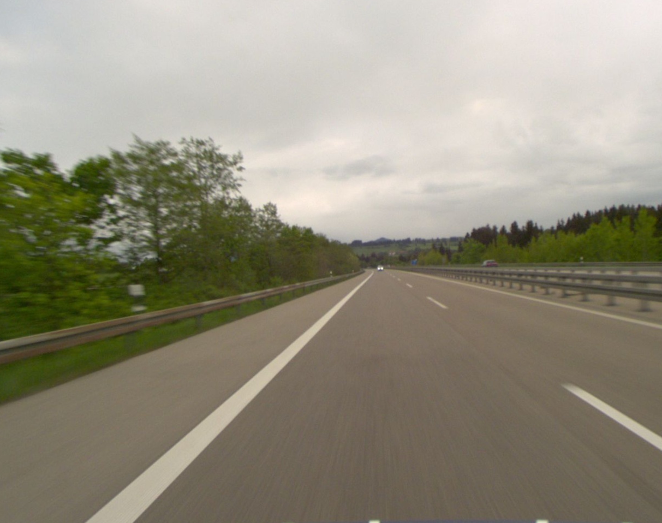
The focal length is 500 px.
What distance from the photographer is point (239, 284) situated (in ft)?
127

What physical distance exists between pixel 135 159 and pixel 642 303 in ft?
78.4

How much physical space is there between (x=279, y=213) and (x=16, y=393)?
1838 inches

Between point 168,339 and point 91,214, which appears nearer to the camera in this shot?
point 168,339

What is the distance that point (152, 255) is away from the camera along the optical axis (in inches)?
1121

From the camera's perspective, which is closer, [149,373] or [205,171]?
[149,373]

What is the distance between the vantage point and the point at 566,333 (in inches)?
409

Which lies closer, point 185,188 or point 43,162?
point 43,162

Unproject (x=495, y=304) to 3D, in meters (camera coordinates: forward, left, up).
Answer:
(17.79, -6.12, -1.61)

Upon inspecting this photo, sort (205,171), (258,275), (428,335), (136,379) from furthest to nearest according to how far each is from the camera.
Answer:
1. (258,275)
2. (205,171)
3. (428,335)
4. (136,379)

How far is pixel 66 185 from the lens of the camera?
25.6 meters

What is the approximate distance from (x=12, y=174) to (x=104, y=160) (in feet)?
13.8

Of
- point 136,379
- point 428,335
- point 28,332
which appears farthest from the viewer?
point 28,332

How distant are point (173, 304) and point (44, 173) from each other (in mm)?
8476

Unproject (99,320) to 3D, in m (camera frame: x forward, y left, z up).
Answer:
(20.25, 8.91, -2.32)

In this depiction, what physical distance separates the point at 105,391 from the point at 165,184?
23.9m

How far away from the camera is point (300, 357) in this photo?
942 cm

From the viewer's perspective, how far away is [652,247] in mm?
52135

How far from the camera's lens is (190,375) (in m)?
8.34

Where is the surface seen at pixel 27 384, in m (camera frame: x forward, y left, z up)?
(8.45, 4.83, -1.99)

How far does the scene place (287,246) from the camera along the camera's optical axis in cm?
5457

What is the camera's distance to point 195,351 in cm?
1088

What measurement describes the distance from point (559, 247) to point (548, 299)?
61.5m
